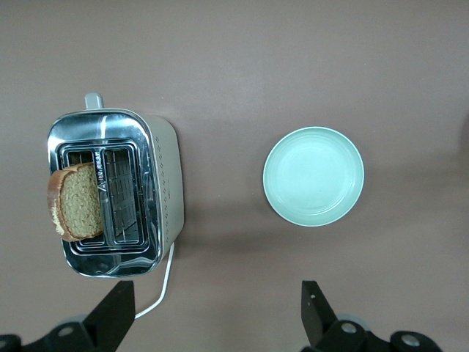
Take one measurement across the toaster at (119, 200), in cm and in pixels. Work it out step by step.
Real size ≈ 24.6 cm
Edges: (107, 108), (129, 276)
Size in pixels = √((129 - 107)² + (276 - 108)²) = 169 px
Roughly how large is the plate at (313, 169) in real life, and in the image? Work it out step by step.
Real size ≈ 19.9 cm
Edges: (263, 176), (363, 176)
Size in pixels = 363 - 263 = 100 px
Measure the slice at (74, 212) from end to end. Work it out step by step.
Real size ≈ 10.1 cm
Edges: (68, 167), (79, 240)
Size in pixels = √((79 - 68)² + (240 - 167)²) = 74 px
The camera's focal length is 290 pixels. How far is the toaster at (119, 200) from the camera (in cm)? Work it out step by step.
Depth = focal length × real size / size in pixels = 290 × 24.6 / 169 = 42.2 cm
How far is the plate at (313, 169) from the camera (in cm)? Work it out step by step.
Depth = focal length × real size / size in pixels = 290 × 19.9 / 100 = 57.7 cm
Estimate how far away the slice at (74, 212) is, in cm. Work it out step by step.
Depth = focal length × real size / size in pixels = 290 × 10.1 / 74 = 39.6 cm
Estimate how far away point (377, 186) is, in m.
0.583
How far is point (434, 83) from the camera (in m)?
0.551
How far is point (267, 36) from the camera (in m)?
0.543
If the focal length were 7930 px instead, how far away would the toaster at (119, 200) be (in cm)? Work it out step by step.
Depth = focal length × real size / size in pixels = 7930 × 24.6 / 169 = 1154.3 cm
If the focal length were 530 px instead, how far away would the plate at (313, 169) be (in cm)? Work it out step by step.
Depth = focal length × real size / size in pixels = 530 × 19.9 / 100 = 105.5 cm
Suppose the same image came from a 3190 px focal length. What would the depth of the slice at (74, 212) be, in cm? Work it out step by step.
Depth = focal length × real size / size in pixels = 3190 × 10.1 / 74 = 435.4 cm
